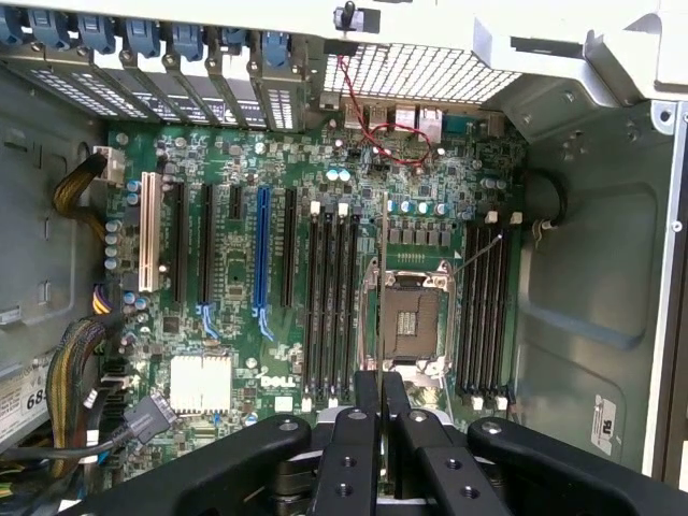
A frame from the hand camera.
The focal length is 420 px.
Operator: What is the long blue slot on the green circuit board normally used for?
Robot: It is normally used for plugging an expansion card into the computer.
Operator: Which is further into the scene, the point located at 353,292 or the surface at 259,99?
Robot: the point located at 353,292
Operator: Say the depth of the processor socket located at 414,323. Don't use digits.
Robot: thirty-four centimetres
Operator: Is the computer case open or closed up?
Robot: The case is open, with its inside in view.
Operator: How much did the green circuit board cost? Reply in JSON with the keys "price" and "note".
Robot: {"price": null, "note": "The price can't be told from the photo."}
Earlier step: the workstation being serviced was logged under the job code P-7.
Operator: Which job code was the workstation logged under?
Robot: Job code P-7.
